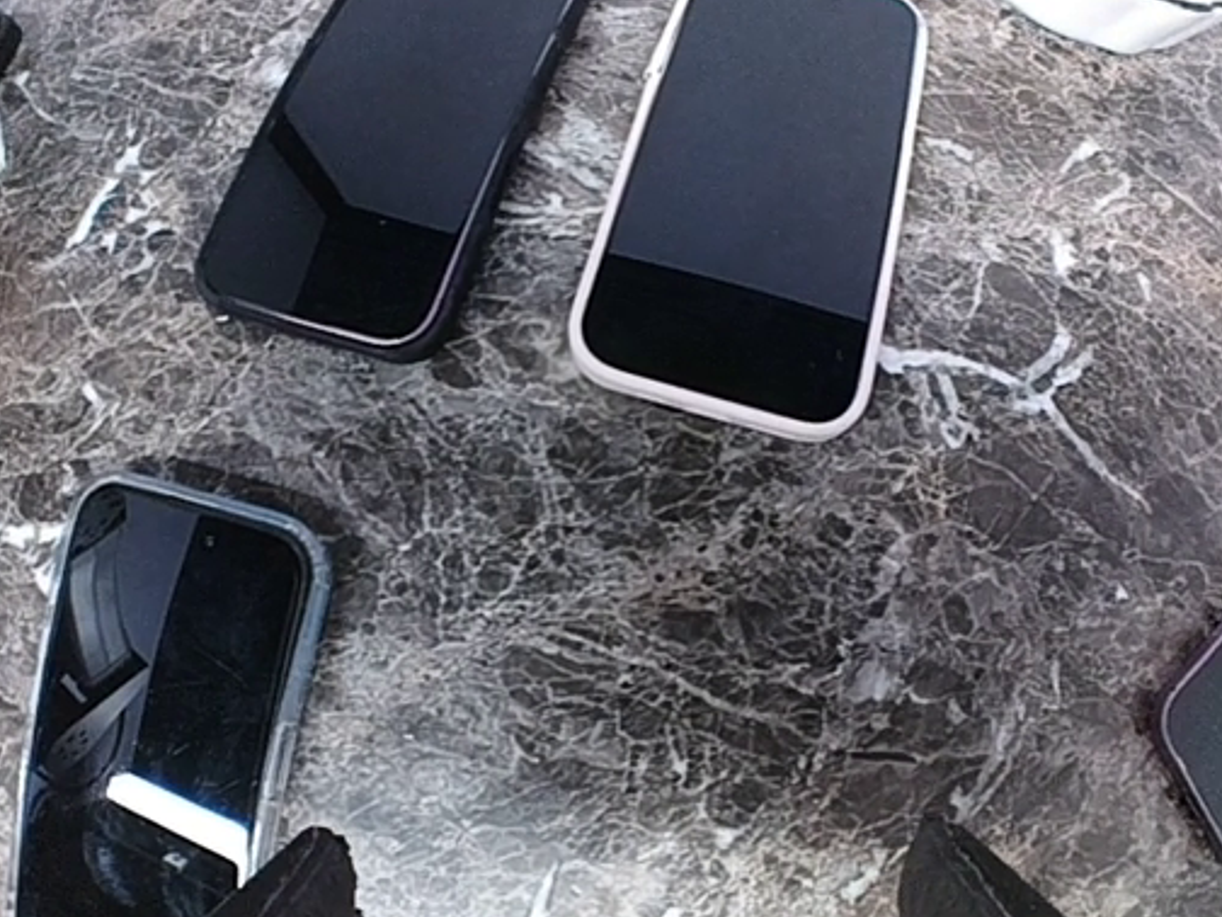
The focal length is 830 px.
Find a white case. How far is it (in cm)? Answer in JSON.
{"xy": [806, 430], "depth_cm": 19.4}
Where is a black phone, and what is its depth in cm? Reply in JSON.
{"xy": [192, 597], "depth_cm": 17.9}
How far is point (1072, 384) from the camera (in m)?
0.212
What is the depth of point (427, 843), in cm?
18.1
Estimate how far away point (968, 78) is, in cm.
23.4
